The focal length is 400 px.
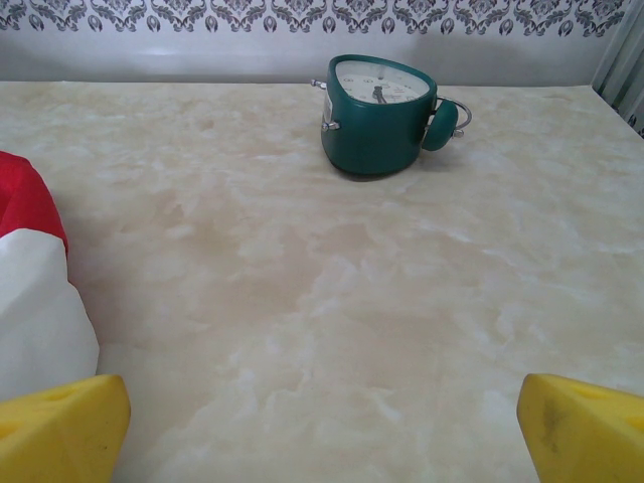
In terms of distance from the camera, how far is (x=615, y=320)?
0.675 ft

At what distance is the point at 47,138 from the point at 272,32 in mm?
232

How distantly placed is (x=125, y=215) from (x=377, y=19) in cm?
30.8

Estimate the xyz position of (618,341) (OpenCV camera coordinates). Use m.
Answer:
(0.149, 0.048, 0.197)

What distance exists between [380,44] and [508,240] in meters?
0.27

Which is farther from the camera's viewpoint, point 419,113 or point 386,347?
point 419,113

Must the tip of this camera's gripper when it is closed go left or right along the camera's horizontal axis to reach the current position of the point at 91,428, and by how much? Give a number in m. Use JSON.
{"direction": "left", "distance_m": 0.047}

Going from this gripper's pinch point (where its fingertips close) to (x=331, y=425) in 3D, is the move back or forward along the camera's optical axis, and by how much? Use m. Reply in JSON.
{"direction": "forward", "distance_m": 0.075}

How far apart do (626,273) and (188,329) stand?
0.25 meters

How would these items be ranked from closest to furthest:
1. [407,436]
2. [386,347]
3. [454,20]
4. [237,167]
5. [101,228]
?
1. [407,436]
2. [386,347]
3. [101,228]
4. [237,167]
5. [454,20]

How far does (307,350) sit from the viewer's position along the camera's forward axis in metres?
0.19

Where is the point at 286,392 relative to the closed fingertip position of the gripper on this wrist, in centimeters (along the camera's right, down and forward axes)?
(-1.7, 3.1, 8.5)

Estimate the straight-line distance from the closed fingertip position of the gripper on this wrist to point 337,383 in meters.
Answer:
0.09

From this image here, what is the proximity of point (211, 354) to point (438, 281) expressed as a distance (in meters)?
0.13

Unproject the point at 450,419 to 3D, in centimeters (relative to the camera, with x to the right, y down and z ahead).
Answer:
(5.6, 7.5, 17.0)

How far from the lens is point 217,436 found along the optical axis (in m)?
0.17

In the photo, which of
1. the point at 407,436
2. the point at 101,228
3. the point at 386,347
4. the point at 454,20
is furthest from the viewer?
the point at 454,20

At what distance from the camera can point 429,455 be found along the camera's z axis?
161 millimetres

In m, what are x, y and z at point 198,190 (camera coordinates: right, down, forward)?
(-0.087, -0.039, 0.278)

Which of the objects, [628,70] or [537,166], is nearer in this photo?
[537,166]

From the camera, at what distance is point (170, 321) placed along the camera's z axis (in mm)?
204

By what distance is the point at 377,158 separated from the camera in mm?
273

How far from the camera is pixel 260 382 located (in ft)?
0.59

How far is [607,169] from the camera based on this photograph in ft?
0.98

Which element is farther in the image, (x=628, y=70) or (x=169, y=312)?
(x=628, y=70)

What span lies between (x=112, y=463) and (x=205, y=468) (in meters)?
0.08

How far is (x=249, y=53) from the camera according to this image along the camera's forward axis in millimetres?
416
